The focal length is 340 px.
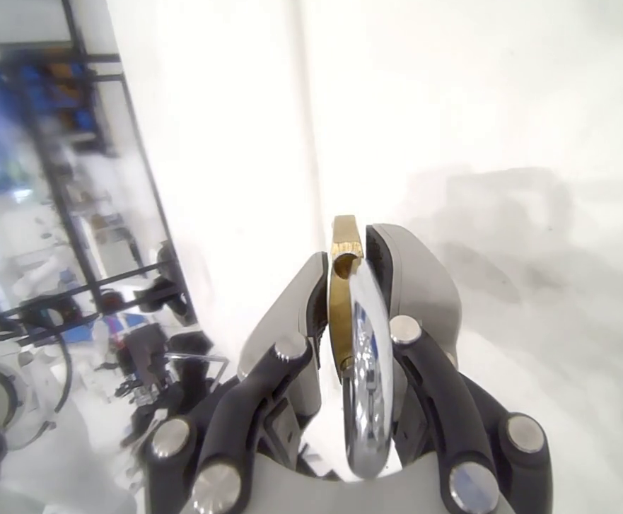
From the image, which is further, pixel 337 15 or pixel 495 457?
pixel 337 15

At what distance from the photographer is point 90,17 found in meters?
3.399

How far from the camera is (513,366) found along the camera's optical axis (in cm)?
12.1

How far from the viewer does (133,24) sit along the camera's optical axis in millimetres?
371

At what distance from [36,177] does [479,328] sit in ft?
14.212

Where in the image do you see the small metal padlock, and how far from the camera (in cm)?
[339, 303], 9.3 cm

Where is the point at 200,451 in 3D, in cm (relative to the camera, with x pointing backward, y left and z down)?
(-7.4, 2.4, 4.1)

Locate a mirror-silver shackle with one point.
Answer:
(370,387)

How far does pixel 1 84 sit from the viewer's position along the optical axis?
3.211 meters

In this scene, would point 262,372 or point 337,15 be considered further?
point 337,15

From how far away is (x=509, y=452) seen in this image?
0.205 ft

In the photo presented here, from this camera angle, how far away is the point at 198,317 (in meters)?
0.583

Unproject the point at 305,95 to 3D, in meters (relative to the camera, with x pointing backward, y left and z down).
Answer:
(-0.172, 0.004, -0.081)

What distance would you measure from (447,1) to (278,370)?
119 mm

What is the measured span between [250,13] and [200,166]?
0.167 meters

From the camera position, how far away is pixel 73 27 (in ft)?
12.682

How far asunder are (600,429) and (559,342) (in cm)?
3.3

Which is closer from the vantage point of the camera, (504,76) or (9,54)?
(504,76)

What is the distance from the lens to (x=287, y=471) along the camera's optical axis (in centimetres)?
6.3
